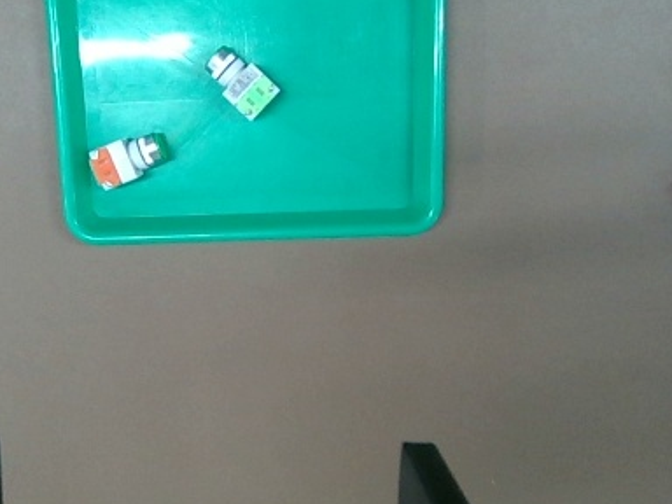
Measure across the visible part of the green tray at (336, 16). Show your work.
Physical size ≈ 33.7 cm
Edges: (54, 97), (442, 83)
Size in the image = √((442 − 54)² + (97 − 83)²) = 388 px
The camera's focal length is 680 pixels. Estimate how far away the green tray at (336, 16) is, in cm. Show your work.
Distance from the camera = focal length × physical size / size in the image = 680 × 33.7 / 388 = 59.1 cm
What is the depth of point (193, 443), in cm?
67.7
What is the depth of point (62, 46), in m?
0.59
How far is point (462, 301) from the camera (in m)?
0.64
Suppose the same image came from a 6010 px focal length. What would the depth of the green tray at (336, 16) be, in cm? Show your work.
Distance from the camera = focal length × physical size / size in the image = 6010 × 33.7 / 388 = 522.0 cm
